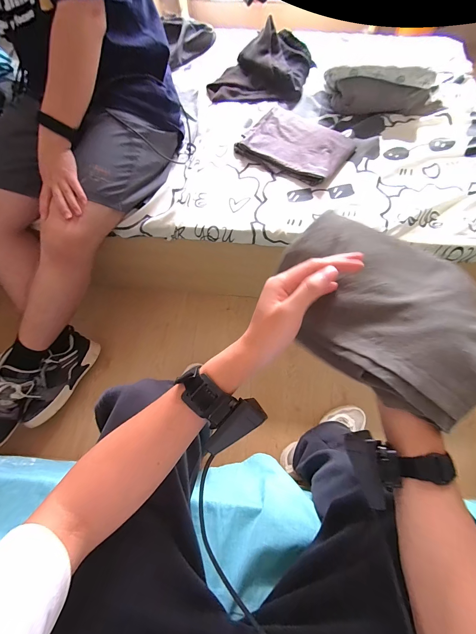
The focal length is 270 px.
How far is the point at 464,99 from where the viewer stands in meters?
0.85

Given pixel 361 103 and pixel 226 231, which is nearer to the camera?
pixel 226 231

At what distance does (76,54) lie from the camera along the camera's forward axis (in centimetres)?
51.4

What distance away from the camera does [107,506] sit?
258 mm

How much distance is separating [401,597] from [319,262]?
12.70 inches

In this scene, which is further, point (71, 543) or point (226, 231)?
point (226, 231)

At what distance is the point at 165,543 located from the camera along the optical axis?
0.32 m

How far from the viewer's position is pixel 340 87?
0.82m

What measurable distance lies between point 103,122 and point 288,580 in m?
0.89

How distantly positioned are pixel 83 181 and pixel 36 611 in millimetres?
673

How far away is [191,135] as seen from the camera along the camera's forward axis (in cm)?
80.2

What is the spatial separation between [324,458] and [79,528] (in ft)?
1.42

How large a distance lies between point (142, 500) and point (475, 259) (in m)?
0.85

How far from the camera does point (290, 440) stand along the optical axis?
2.650ft

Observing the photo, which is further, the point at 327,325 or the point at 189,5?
the point at 189,5

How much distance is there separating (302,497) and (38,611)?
395 mm

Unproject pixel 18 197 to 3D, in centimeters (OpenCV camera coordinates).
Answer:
(-51.4, -27.9, 64.1)

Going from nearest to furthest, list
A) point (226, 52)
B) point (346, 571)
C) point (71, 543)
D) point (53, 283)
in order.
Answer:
1. point (71, 543)
2. point (346, 571)
3. point (53, 283)
4. point (226, 52)

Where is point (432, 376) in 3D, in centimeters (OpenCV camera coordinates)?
(19.7, 6.1, 27.8)

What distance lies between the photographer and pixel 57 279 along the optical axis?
629 mm

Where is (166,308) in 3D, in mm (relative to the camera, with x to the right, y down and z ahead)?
(-250, -29, 959)

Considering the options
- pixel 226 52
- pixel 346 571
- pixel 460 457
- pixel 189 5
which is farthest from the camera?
pixel 189 5

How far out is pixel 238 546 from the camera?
42.6 centimetres
